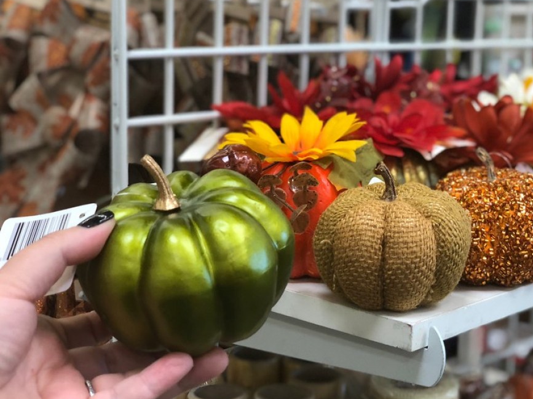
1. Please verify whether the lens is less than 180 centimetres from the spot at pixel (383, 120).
yes
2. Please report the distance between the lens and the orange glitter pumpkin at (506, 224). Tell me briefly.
Roughly 90.7 centimetres from the viewpoint.
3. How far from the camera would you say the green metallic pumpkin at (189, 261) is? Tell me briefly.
Depth: 75.3 centimetres.
